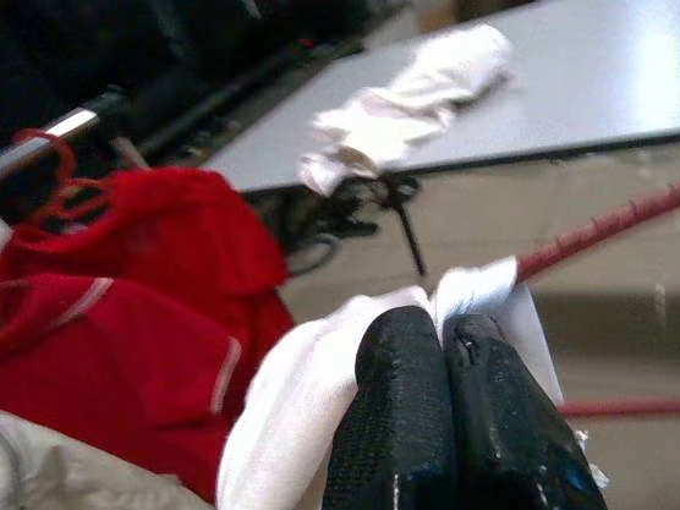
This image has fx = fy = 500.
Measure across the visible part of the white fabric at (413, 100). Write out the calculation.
Actual size ≈ 35.9 cm
Endpoints: (301, 176), (506, 38)
Apparent size = √((506 − 301)² + (176 − 38)²) = 247 px
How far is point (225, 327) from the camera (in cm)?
75.3
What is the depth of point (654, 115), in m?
0.50
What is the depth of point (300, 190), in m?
0.70
